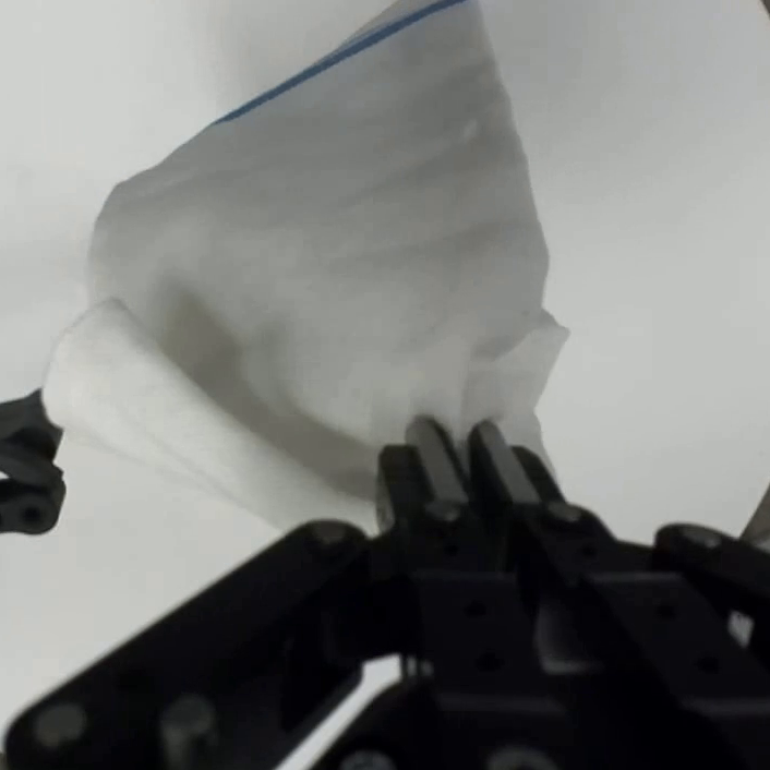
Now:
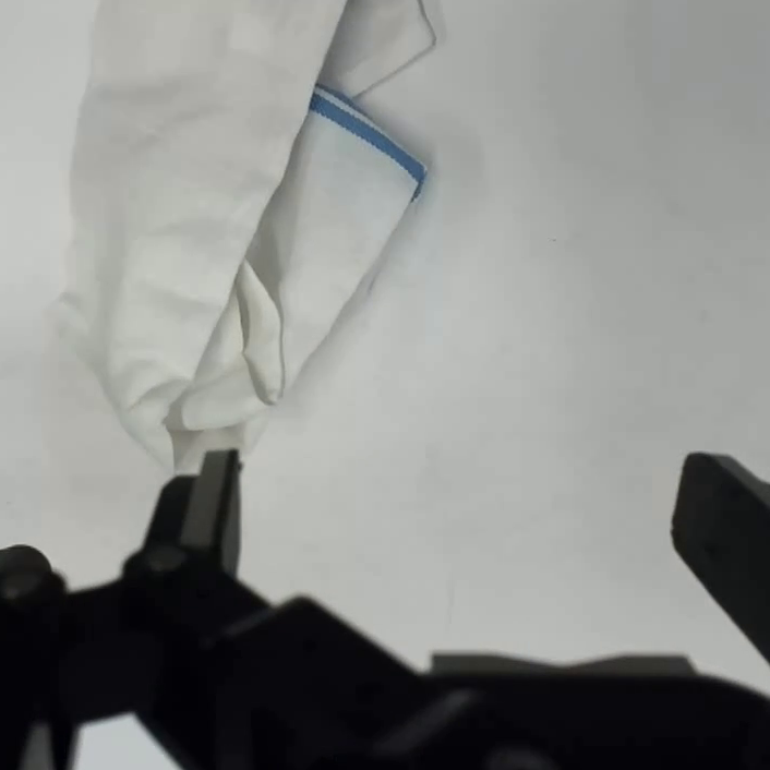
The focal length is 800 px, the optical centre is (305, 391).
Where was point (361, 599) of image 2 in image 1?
hidden
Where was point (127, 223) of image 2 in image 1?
[33, 133]
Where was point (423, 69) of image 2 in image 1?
out of view
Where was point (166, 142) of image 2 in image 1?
[48, 55]
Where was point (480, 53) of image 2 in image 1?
out of view
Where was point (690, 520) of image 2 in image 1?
on the gripper
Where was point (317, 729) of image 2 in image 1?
on the gripper
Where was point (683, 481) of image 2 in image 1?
on the gripper
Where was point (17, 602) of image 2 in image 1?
on the gripper
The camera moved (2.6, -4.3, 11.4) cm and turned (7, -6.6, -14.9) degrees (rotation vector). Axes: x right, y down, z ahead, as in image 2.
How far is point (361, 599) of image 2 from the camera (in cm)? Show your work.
Match in image 1: hidden, so can't triangulate
Depth by eye ≈ 51.2 cm
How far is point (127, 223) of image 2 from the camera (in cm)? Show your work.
Match in image 1: (33, 133)
Lens distortion: small
Corrected for the turn = (33, 133) rotated by (-7, 6.6, 14.9) degrees = (197, 196)
Parallax in x = 197 - 127 = 70 px
Pixels from centre = 197 - 305 = -108 px
Depth = (focal length × move right - pixels from centre × move ahead) / parallax = (800 × 2.6 - (-108) × 11.4) / 70 = (2080 - (-1231.2)) / 70 = 3311.2 / 70 = 47.3 cm
